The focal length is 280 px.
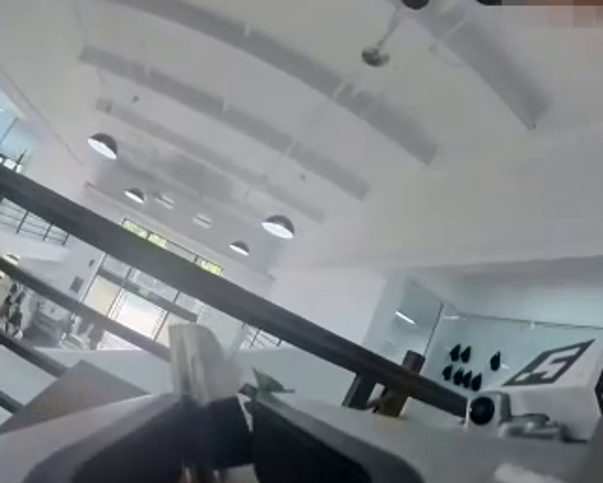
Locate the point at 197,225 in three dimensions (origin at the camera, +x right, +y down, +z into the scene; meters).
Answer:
(-2.334, -0.383, 6.126)

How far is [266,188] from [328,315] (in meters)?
2.592

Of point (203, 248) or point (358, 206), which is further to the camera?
point (203, 248)

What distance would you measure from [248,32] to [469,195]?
3.010 meters

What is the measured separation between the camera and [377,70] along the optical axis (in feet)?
9.082

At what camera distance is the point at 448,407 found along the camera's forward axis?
92.3cm

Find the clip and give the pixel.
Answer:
(190,362)

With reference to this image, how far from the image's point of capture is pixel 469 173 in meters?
3.248

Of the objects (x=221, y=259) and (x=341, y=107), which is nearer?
(x=341, y=107)

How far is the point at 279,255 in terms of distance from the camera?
684.9 centimetres

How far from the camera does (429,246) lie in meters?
3.312

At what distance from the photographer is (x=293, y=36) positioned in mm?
2752

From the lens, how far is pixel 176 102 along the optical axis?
394.4cm

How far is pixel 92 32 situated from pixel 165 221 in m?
4.078

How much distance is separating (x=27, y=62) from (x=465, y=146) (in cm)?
572.0

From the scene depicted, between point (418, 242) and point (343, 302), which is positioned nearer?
point (418, 242)

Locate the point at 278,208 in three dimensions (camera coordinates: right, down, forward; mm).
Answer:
(-480, -700, 6044)

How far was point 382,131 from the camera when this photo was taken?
3.522m
